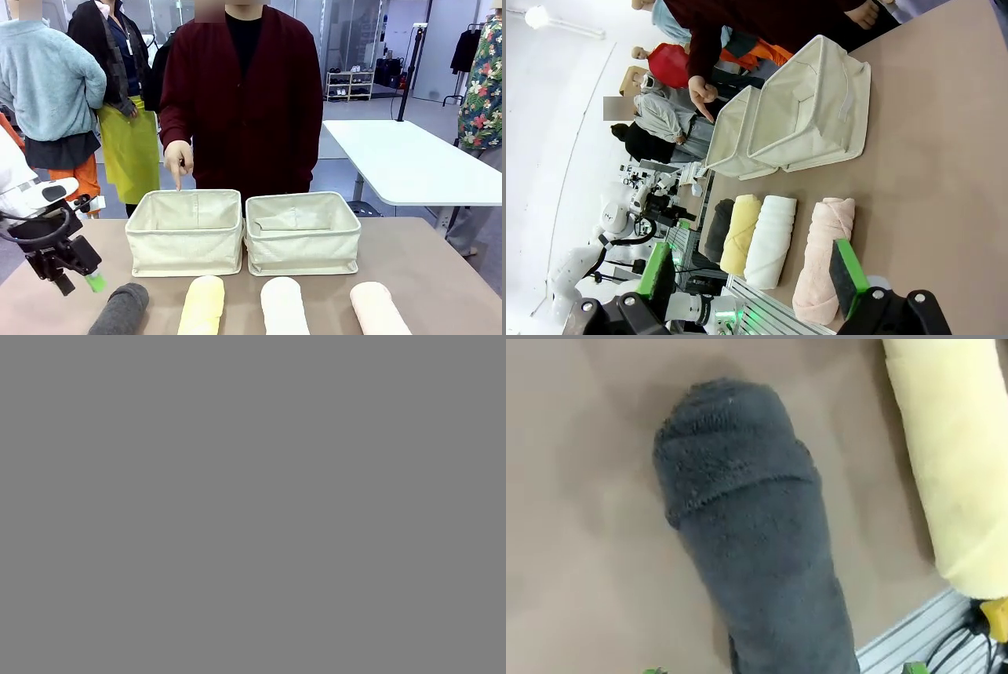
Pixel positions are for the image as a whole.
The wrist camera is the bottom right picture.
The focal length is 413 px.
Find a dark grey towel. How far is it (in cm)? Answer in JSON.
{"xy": [752, 544], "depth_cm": 19.0}
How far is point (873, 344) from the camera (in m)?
0.258
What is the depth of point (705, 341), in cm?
21.6
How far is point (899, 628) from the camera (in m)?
0.547
